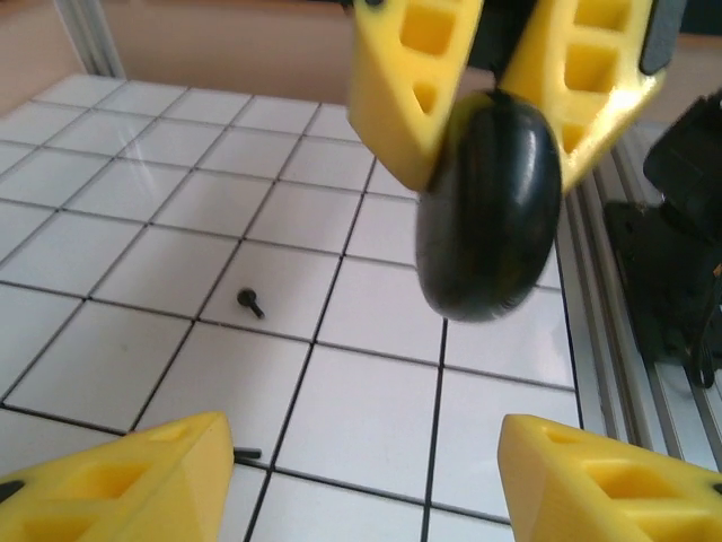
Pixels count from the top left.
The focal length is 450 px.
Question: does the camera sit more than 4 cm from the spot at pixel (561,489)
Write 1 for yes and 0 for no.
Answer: 1

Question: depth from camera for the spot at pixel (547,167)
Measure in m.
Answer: It's 0.079 m away.

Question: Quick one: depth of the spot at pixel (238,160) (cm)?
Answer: Approximately 52.6 cm.

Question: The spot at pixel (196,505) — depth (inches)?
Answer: Roughly 3.0 in from the viewpoint.

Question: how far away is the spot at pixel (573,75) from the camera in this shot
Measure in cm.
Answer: That's 9.8 cm.

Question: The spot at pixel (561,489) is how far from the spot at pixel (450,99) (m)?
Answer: Best guess: 0.073 m.

